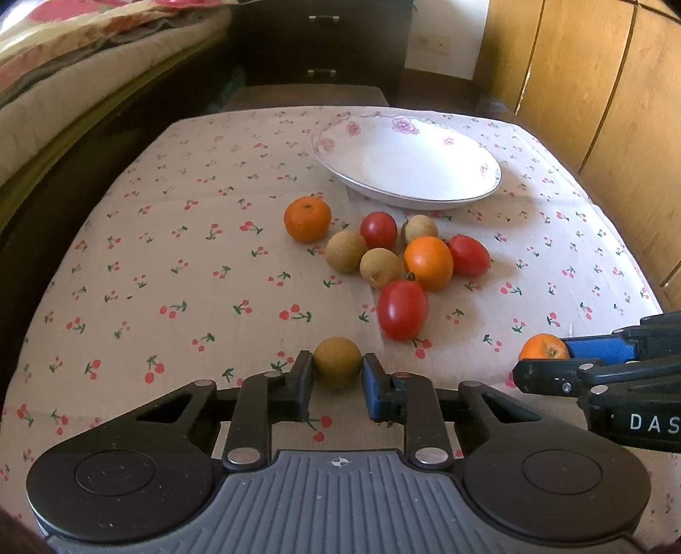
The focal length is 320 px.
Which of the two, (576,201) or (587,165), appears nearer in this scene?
(576,201)

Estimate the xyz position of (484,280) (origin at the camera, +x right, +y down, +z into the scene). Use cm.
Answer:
(10.8, -0.6, 22.2)

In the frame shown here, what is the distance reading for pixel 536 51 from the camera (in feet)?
2.353

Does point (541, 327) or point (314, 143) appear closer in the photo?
point (541, 327)

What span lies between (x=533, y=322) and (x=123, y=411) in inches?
10.70

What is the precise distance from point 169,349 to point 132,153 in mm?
329

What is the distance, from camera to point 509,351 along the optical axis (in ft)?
0.605

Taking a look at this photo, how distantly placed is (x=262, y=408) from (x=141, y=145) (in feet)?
1.478

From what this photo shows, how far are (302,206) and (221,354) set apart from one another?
0.115m

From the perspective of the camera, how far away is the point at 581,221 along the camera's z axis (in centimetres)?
28.2

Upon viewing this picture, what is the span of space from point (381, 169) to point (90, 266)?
282 millimetres

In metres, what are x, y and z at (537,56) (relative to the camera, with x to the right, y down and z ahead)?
(0.683, -0.802, 0.718)

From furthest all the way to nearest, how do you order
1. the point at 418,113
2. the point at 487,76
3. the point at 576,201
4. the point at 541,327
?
the point at 487,76 > the point at 418,113 > the point at 576,201 > the point at 541,327

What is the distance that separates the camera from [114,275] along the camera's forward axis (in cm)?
19.8

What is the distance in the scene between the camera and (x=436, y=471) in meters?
0.056

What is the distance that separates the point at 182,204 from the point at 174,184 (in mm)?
42

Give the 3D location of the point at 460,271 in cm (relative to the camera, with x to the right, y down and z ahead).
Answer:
(8.4, -1.2, 21.2)

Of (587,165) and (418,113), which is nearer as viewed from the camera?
(418,113)

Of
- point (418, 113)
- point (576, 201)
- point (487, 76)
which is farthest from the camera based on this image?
point (487, 76)

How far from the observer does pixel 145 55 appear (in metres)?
0.316

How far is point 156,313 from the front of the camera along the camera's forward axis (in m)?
0.183

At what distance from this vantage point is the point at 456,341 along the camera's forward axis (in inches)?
7.40

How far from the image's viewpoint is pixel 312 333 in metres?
0.186
